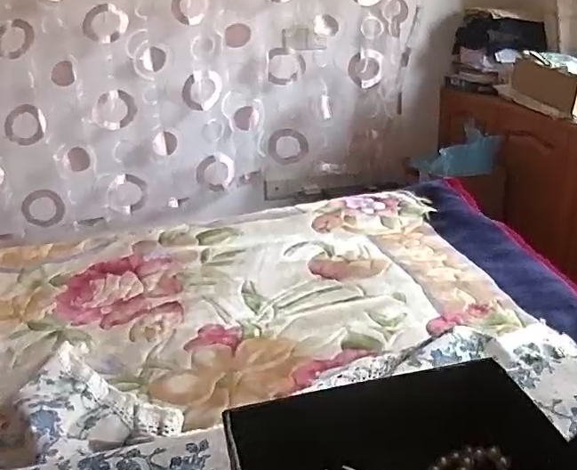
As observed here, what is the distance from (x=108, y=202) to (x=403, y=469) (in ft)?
6.265

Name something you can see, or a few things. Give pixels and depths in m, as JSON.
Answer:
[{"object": "black jewelry box", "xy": [328, 417], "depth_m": 0.219}]

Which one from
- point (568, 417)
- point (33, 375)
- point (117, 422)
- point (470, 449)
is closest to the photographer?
point (470, 449)

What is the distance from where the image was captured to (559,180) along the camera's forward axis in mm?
1632

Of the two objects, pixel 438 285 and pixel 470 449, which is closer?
pixel 470 449

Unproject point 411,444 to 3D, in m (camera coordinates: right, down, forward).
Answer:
(0.056, 0.094, 0.232)

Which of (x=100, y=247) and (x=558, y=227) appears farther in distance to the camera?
(x=558, y=227)

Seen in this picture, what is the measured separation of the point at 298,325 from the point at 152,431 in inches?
14.60

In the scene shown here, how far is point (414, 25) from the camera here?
6.804 feet

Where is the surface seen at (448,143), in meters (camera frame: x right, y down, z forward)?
(0.649, -0.405, 2.214)

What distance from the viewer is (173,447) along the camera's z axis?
0.268 m

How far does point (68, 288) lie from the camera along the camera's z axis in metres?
1.104

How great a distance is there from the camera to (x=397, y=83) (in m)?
2.128

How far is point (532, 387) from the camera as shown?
0.300 m

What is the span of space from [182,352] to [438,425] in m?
0.657

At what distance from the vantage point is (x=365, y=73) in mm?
2076

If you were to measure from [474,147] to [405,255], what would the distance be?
33.73 inches

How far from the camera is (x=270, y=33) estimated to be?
194.6 cm
